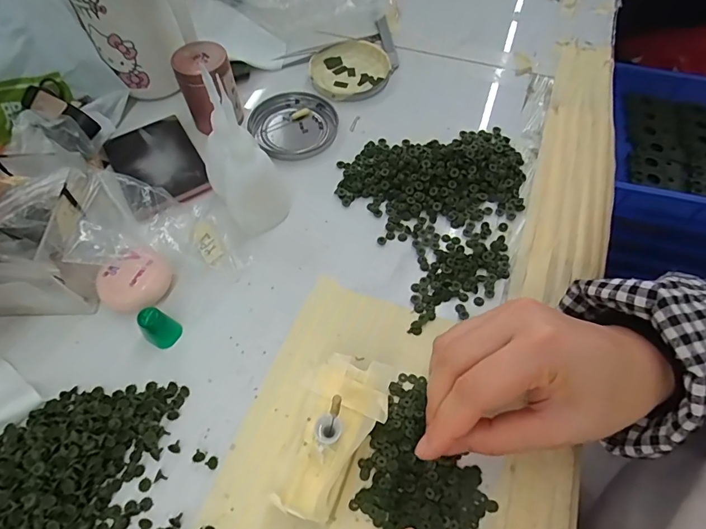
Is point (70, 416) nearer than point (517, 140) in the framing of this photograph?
Yes

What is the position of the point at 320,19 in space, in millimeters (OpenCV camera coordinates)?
(-35, -263, 475)

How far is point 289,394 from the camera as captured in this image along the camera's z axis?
281 millimetres

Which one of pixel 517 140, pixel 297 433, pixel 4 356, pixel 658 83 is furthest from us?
pixel 658 83

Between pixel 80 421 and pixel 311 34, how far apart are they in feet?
1.346

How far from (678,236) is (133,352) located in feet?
3.140

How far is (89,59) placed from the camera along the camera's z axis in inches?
15.20

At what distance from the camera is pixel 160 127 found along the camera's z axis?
40.2cm

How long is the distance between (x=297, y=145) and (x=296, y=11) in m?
0.175

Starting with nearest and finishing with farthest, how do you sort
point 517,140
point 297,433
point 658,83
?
point 297,433 → point 517,140 → point 658,83

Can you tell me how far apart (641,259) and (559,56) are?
64.0cm

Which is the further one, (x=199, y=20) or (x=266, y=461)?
(x=199, y=20)

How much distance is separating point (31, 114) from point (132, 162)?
0.252 feet

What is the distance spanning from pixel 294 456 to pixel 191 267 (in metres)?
0.155

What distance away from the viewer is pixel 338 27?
1.585 feet

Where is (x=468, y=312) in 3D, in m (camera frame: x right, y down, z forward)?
(0.081, 0.034, 0.310)

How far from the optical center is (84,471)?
0.809 ft

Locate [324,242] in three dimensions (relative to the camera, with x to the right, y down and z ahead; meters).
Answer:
(-0.022, -0.017, 0.341)

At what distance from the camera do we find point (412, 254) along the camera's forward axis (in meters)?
0.334

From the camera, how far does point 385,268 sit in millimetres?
330

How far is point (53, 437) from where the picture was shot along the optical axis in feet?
0.830

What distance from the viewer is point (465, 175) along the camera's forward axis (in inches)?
14.13
